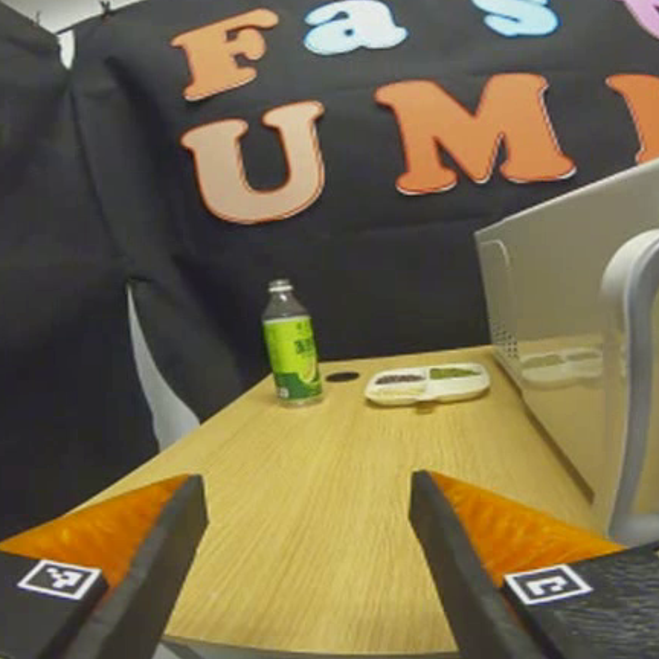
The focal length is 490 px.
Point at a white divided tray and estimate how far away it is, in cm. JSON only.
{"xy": [429, 386], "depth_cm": 62.0}
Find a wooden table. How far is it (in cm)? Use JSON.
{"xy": [311, 528], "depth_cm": 31.5}
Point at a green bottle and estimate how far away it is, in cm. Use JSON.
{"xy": [290, 345], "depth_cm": 62.4}
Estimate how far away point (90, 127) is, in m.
1.054
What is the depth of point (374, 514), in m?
0.323
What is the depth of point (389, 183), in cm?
93.3
